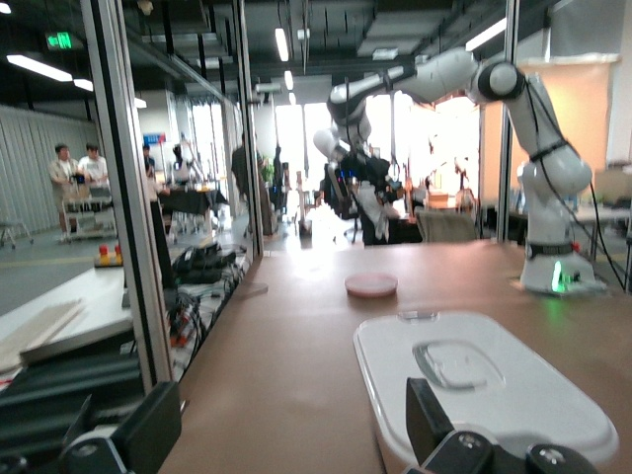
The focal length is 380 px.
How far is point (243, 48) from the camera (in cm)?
158.8
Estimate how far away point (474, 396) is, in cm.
43.6
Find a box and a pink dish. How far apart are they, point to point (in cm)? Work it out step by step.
Box: pixel (484, 385), depth ~ 45.4 cm
Pink dish: pixel (371, 284), depth ~ 130.2 cm
Offset in the image plane ~ 3.1 cm
Depth offset = 130.2 - 45.4 = 84.8 cm
Total distance = sqrt(offset in the image plane**2 + depth offset**2) = sqrt(3.1**2 + 84.8**2) = 84.9 cm
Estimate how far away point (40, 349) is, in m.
0.963
